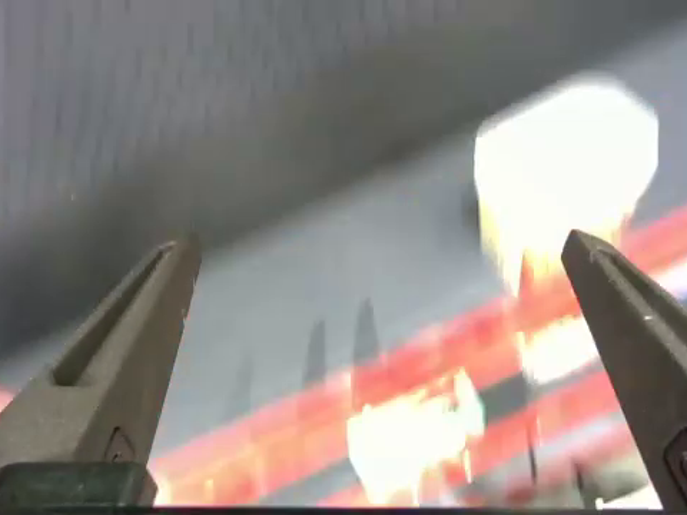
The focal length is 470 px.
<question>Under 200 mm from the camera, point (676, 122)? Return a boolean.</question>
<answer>false</answer>
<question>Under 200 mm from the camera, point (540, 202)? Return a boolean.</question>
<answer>false</answer>
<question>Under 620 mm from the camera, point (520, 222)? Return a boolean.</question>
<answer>true</answer>
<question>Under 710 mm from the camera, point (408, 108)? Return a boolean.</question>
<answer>true</answer>
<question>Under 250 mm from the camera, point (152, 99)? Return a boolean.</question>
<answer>false</answer>
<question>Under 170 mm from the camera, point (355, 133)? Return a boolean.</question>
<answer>false</answer>
